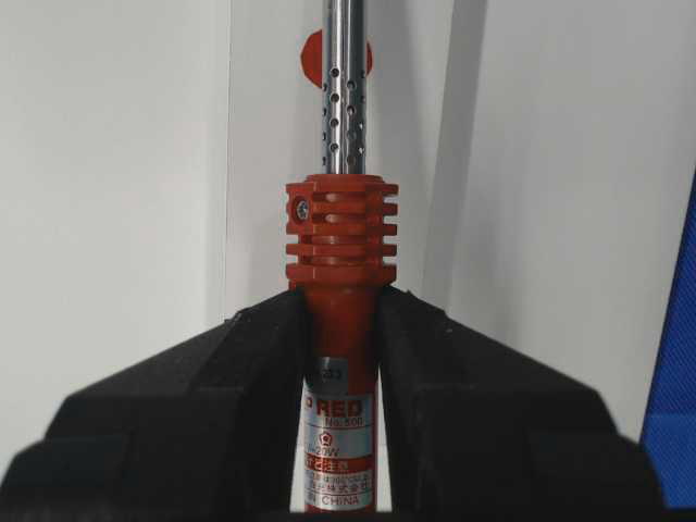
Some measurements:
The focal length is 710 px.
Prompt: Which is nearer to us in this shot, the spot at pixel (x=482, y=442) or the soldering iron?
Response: the spot at pixel (x=482, y=442)

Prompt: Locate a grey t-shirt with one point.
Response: not in the image

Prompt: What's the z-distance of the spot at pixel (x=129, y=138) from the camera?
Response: ~0.206 m

